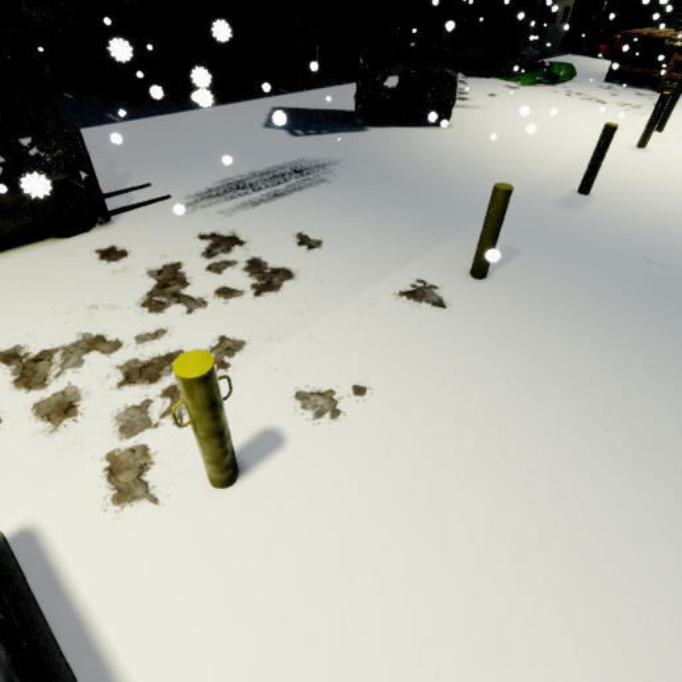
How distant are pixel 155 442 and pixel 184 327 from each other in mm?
1528

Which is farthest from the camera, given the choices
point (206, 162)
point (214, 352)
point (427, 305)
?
point (206, 162)

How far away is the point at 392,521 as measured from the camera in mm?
2923

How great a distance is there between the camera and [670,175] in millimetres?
8229

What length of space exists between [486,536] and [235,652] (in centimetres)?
166

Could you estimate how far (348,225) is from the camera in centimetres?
637

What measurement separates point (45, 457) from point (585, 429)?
14.2 ft

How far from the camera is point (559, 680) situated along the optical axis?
231cm

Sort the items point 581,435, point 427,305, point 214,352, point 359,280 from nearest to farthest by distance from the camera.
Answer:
point 581,435, point 214,352, point 427,305, point 359,280

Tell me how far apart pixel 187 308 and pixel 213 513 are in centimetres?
253

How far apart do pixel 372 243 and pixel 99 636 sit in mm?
4969

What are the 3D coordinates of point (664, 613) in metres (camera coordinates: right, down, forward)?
(1.96, 1.64, 2.54)

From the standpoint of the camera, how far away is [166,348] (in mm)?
4280

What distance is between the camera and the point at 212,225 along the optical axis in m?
6.19

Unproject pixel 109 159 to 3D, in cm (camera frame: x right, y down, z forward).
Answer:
(-432, -341, 793)

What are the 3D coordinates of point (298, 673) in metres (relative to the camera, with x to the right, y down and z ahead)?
(-0.22, 1.75, 2.32)

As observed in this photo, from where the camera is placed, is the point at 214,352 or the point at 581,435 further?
the point at 214,352

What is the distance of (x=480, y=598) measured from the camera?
8.50 feet

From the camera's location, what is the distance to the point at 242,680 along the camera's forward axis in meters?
2.31

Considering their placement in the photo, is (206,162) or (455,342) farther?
(206,162)

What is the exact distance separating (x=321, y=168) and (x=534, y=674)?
7829mm

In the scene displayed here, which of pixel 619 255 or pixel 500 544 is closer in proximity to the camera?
pixel 500 544

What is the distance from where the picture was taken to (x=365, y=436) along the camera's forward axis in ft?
11.2
